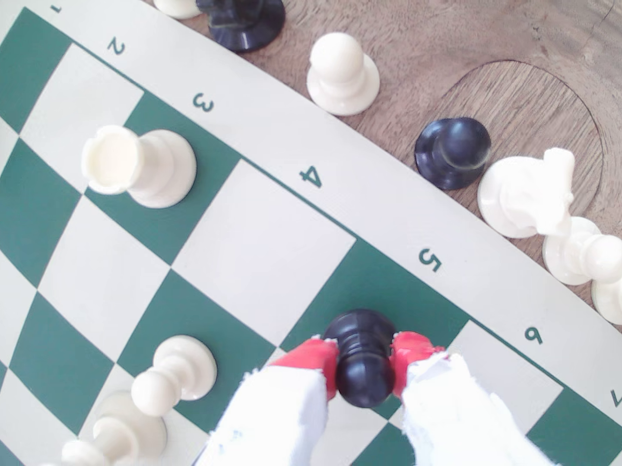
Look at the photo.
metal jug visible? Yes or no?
no
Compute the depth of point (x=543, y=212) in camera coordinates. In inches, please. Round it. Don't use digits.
four inches
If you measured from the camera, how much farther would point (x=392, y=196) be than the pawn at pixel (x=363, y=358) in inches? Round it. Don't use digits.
one inch
